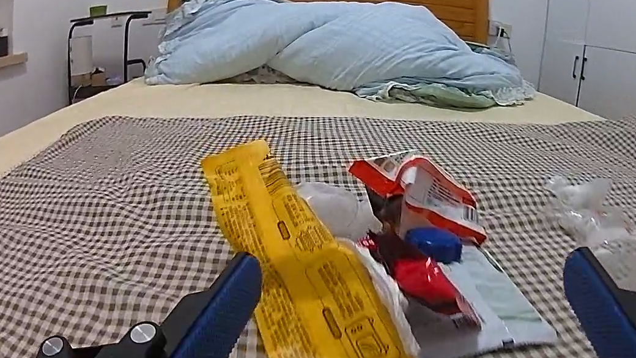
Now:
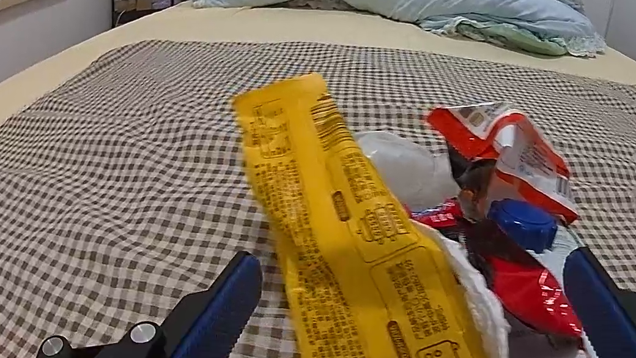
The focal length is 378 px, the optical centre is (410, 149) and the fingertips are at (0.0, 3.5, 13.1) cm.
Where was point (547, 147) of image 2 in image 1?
[452, 183]
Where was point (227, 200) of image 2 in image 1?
[198, 245]
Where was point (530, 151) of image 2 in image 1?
[436, 187]
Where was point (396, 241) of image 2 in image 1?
[322, 248]
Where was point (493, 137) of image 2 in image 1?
[400, 178]
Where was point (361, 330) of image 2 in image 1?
[303, 316]
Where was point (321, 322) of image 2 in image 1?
[274, 313]
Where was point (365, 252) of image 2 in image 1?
[301, 259]
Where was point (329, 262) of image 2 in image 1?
[277, 268]
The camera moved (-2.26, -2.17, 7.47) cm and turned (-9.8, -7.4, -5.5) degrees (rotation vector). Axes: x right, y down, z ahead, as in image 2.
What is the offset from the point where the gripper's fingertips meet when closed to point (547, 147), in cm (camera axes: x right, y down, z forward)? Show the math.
Match in image 1: (452, 183)
Lens distortion: too large to triangulate
Depth by eye ≈ 29.2 cm
Right of the camera ≈ 11.1 cm
Down from the camera ≈ -0.1 cm
From the fingertips = (right, down, depth) - fingertips = (11.1, -0.1, 29.2) - (0.0, 3.5, 13.1) = (11.1, -3.6, 16.1) cm
Is that point where the fingertips would close? no
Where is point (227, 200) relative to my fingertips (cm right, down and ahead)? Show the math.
Match in image 1: (198, 245)
Lens distortion: too large to triangulate
Depth by eye ≈ 27.0 cm
Right of the camera ≈ -14.4 cm
Down from the camera ≈ 4.0 cm
From the fingertips = (right, down, depth) - fingertips = (-14.4, 4.0, 27.0) - (0.0, 3.5, 13.1) = (-14.4, 0.5, 13.9) cm
Is that point where the fingertips would close? no
